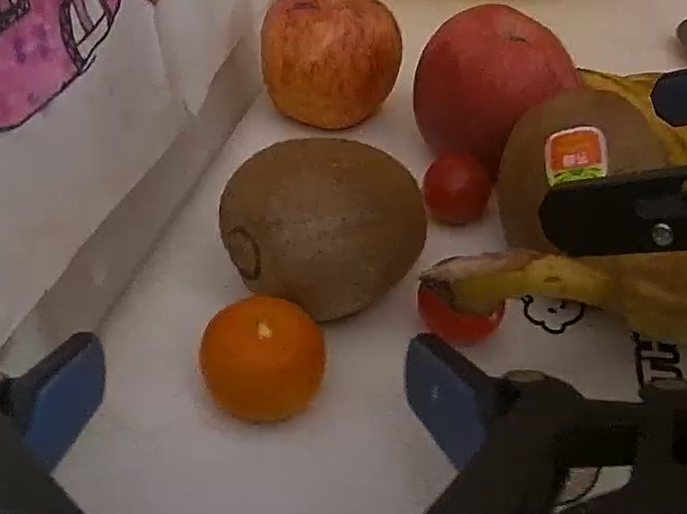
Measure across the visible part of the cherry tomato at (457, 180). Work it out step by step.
Real size ≈ 2.4 cm
Endpoints: (457, 155), (457, 225)
Size in pixels = 225 - 155 = 70 px
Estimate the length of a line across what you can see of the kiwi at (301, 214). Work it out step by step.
Real size ≈ 5.9 cm
Endpoints: (228, 182), (413, 264)
Size in pixels = √((413 - 228)² + (264 - 182)²) = 202 px
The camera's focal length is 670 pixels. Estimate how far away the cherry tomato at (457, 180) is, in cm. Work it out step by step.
Depth = focal length · real size / size in pixels = 670 · 2.4 / 70 = 23.0 cm
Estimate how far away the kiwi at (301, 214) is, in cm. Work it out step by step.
Depth = focal length · real size / size in pixels = 670 · 5.9 / 202 = 19.6 cm
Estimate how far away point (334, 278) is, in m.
0.180
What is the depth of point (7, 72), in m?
0.152
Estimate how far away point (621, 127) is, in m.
0.176
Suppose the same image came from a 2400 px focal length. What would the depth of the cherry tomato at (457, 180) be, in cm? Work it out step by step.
Depth = focal length · real size / size in pixels = 2400 · 2.4 / 70 = 82.3 cm
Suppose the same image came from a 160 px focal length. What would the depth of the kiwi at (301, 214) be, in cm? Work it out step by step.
Depth = focal length · real size / size in pixels = 160 · 5.9 / 202 = 4.7 cm
